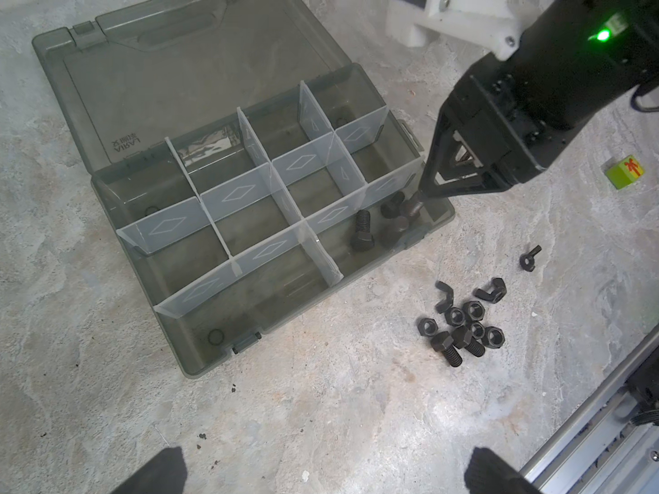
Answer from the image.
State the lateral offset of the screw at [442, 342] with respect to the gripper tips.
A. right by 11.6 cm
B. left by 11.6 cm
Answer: A
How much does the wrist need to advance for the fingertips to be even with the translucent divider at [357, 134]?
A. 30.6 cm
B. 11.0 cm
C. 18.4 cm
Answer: A
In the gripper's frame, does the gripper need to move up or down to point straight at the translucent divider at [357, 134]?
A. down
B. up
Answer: B
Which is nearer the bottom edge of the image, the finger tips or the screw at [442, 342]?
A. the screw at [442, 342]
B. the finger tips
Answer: B
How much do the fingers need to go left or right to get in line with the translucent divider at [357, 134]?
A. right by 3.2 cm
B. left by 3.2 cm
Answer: A
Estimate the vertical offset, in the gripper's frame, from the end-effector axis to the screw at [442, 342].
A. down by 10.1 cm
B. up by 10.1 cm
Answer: A
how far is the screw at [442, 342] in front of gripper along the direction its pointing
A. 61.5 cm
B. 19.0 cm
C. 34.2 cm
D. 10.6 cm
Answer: B
